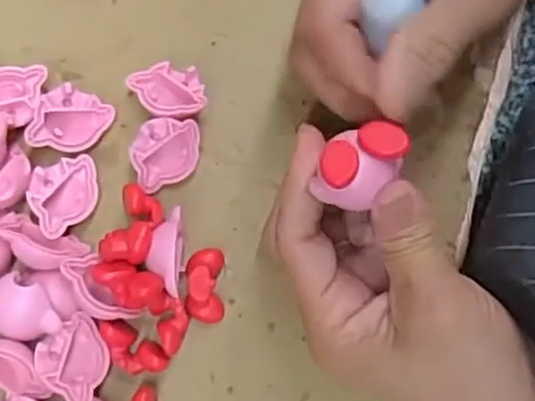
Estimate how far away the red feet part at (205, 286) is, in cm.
29.1
